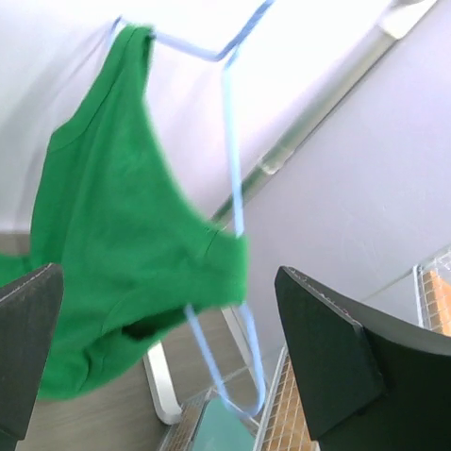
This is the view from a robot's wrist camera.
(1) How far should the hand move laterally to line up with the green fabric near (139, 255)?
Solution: About 0.9 in to the left, I think.
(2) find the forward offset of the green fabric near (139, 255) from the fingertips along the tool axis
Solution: Close to 3.2 in.
